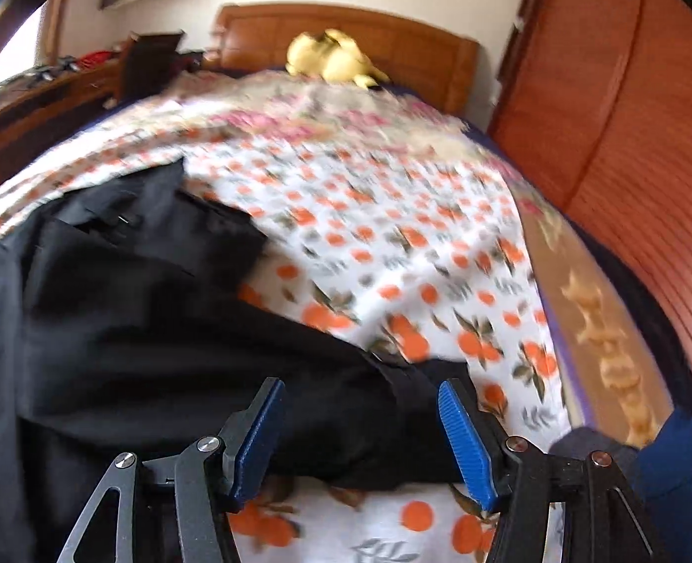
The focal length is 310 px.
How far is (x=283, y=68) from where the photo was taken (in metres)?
1.227

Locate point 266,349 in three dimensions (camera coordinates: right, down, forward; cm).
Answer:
(-4.5, 3.8, 16.6)

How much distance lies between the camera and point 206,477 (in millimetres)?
55

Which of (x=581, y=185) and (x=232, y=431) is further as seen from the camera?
(x=581, y=185)

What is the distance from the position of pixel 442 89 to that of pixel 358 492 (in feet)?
5.460

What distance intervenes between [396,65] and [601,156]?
1112 mm

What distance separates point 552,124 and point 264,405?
1108 millimetres

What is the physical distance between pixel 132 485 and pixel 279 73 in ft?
4.963

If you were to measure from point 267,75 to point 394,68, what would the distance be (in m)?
0.610

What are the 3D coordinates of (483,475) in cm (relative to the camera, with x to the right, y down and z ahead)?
(3.3, 4.7, 5.9)

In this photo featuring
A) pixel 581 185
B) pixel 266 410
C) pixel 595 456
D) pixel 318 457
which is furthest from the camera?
pixel 581 185

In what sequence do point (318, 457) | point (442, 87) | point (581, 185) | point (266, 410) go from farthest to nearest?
point (442, 87) → point (581, 185) → point (318, 457) → point (266, 410)

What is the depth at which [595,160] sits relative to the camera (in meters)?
0.540

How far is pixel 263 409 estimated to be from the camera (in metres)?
0.086

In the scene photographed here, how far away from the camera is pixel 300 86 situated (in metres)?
1.042

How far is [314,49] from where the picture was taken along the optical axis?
1052 mm

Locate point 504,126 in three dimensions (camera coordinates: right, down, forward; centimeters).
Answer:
(66.8, -69.2, 108.1)

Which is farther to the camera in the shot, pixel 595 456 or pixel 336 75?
pixel 336 75

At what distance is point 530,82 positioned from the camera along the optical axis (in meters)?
0.867

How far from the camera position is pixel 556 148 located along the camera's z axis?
72.2 centimetres

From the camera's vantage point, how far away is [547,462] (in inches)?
2.15

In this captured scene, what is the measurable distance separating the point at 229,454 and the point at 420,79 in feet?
5.423

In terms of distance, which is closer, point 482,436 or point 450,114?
point 482,436
